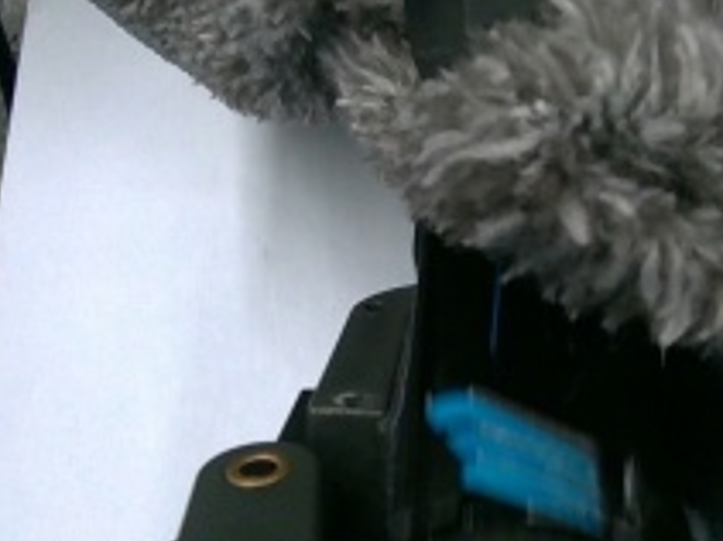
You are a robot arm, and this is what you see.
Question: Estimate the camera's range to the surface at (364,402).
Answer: It's roughly 7.5cm from the lens.

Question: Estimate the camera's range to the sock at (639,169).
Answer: It's roughly 6.5cm from the lens.

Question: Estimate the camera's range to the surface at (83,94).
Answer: It's roughly 22.2cm from the lens.

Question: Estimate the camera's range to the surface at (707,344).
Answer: It's roughly 6.5cm from the lens.

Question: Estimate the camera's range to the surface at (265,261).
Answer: It's roughly 18.4cm from the lens.

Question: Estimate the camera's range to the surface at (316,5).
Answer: It's roughly 12.1cm from the lens.

